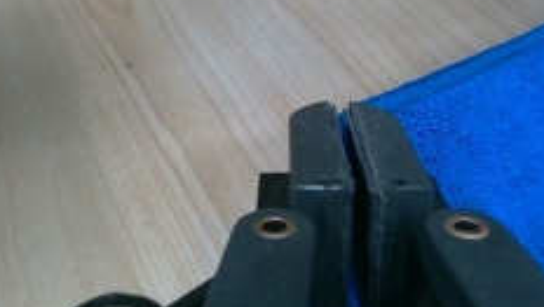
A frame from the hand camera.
Of the spot at (364, 130) and the spot at (207, 118), the one with the larger depth is the spot at (207, 118).
Looking through the camera, the spot at (64, 87) is about 19 cm away.
The range from the camera to the spot at (228, 176) is 17 cm.
The range from the camera to the spot at (374, 12) is 20 cm.
